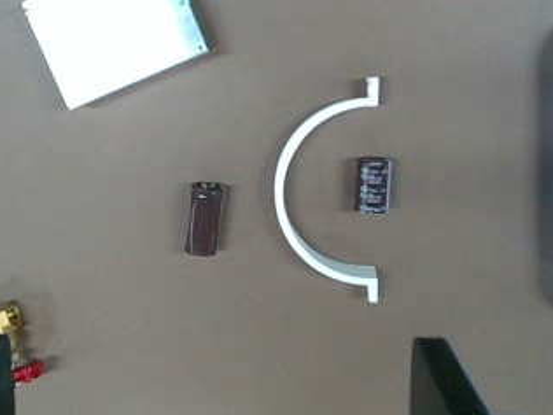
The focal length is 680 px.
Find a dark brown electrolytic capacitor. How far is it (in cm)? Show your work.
Pixel: (207, 196)
Endpoints: (202, 254), (209, 182)
Size in pixels = √((209 - 202)² + (254 - 182)²) = 72 px
Real size ≈ 6.4 cm
Depth = focal length × real size / size in pixels = 680 × 6.4 / 72 = 60.4 cm
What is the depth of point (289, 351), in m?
0.633
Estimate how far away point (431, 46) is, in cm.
60.0
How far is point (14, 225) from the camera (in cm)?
62.8
